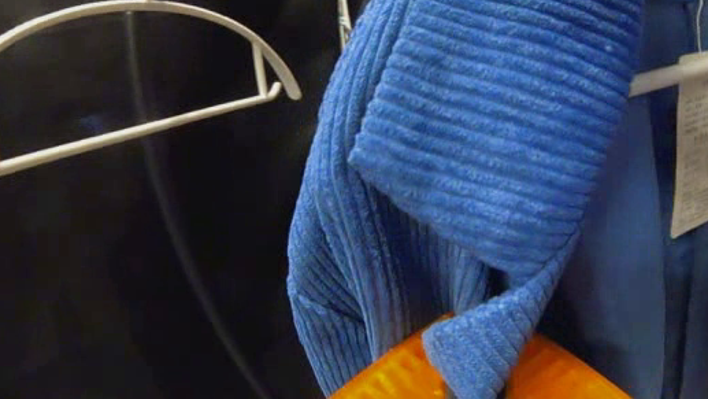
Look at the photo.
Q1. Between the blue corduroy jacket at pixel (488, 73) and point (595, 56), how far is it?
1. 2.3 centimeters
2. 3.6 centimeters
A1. 1.

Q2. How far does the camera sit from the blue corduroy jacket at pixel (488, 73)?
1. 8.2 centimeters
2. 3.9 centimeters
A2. 1.

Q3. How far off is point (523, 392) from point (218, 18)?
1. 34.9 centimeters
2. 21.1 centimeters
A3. 1.

